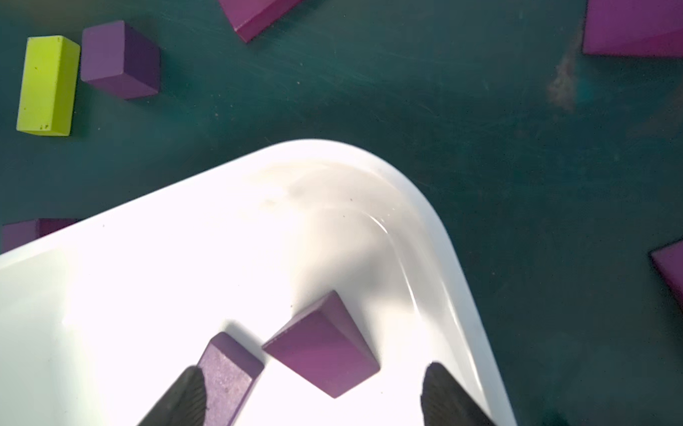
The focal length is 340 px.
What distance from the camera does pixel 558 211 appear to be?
0.541 ft

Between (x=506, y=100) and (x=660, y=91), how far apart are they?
0.200 feet

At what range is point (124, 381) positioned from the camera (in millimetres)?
190

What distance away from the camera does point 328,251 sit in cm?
17.8

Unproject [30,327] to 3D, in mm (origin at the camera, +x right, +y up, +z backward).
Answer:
(-184, -63, -182)

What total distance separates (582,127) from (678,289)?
7.1 centimetres

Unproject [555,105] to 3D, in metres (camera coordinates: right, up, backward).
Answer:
(0.099, 0.047, -0.167)

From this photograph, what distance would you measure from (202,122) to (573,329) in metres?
0.21

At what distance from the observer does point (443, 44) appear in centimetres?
17.6

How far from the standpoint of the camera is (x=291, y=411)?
0.578 feet

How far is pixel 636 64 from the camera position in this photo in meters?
0.16

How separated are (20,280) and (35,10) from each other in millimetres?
190

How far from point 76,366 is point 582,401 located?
26.9 centimetres

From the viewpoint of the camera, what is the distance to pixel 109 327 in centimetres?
19.3

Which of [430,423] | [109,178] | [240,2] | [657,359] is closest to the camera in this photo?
[430,423]

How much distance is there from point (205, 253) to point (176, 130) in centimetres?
7.3

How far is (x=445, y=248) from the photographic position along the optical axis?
0.353 feet

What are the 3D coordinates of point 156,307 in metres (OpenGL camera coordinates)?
(-0.109, -0.051, -0.189)

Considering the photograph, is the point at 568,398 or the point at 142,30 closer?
the point at 568,398

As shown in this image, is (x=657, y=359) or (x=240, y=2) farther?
(x=240, y=2)

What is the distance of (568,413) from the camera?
16.0 cm

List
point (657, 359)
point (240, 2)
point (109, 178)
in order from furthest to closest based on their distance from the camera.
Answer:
point (109, 178), point (240, 2), point (657, 359)

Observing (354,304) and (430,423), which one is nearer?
(430,423)
